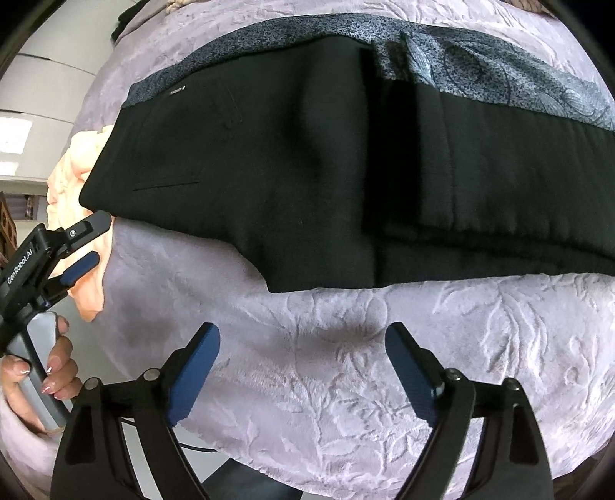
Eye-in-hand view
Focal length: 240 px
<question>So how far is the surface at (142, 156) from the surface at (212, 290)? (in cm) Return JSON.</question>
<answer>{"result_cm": 15.6}</answer>
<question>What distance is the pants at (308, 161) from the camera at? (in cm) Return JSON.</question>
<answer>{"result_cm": 12.2}</answer>
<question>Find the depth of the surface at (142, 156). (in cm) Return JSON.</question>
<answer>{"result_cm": 17.5}</answer>
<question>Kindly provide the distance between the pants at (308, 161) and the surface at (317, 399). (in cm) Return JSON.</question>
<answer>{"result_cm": 14.7}</answer>
